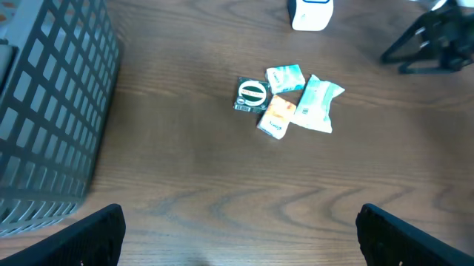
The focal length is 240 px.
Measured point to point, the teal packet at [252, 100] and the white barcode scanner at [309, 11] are 26 centimetres apart.
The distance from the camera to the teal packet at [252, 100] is 47 centimetres.
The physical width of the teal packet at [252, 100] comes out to 6 centimetres.
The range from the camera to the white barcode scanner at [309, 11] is 54 centimetres.
